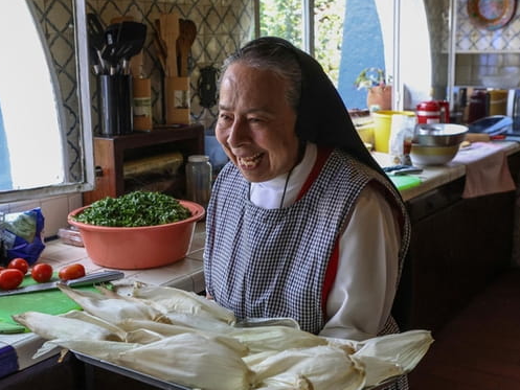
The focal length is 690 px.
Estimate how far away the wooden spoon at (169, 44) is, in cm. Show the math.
Edge pixels: (168, 13), (168, 76)
True size across the line of sight ≈ 24.8 cm
Apparent size = 76 − 13 = 63 px
Depth = focal length × true size / apparent size = 690 × 24.8 / 63 = 271.6 cm
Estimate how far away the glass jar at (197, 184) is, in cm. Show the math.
Edge pixels: (202, 154), (202, 206)
True size across the line of sight ≈ 20.5 cm
Apparent size = 206 − 154 = 52 px
Depth = focal length × true size / apparent size = 690 × 20.5 / 52 = 272.0 cm
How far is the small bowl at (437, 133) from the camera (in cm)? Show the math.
Edge pixels: (413, 135), (466, 135)
True size across the line of sight ≈ 27.4 cm
Apparent size = 466 − 413 = 53 px
Depth = focal length × true size / apparent size = 690 × 27.4 / 53 = 356.7 cm
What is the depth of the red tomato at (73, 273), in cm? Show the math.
Edge pixels: (58, 275), (85, 269)
True size across the line of sight ≈ 7.7 cm
Apparent size = √((85 − 58)² + (275 − 269)²) = 28 px
Depth = focal length × true size / apparent size = 690 × 7.7 / 28 = 189.8 cm
